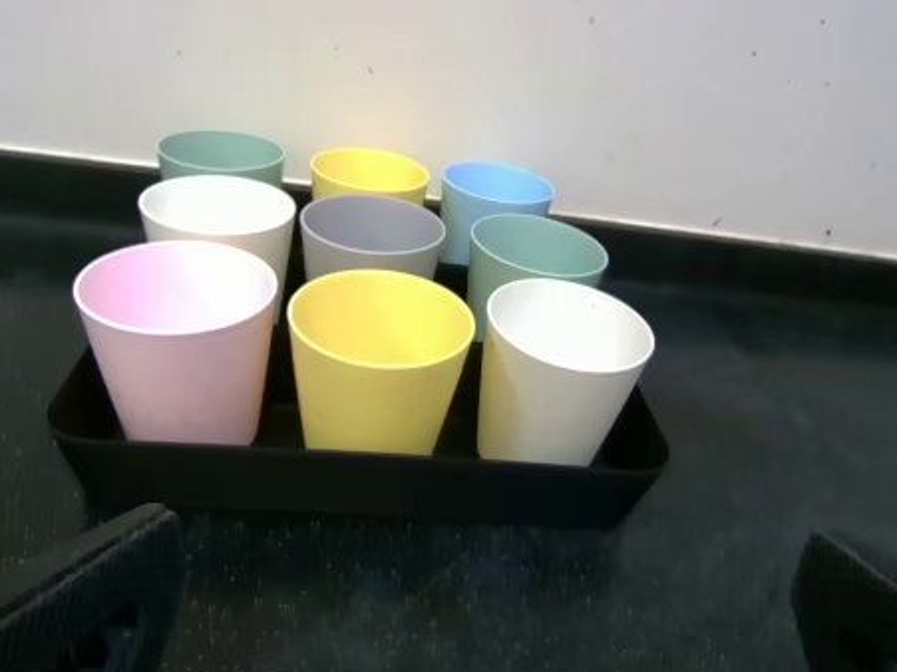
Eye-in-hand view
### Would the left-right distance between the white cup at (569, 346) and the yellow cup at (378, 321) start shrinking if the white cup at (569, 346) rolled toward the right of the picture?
no

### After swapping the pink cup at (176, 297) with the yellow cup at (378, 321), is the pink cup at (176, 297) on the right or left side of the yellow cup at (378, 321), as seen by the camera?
right

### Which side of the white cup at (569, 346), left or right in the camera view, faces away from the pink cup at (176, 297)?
right

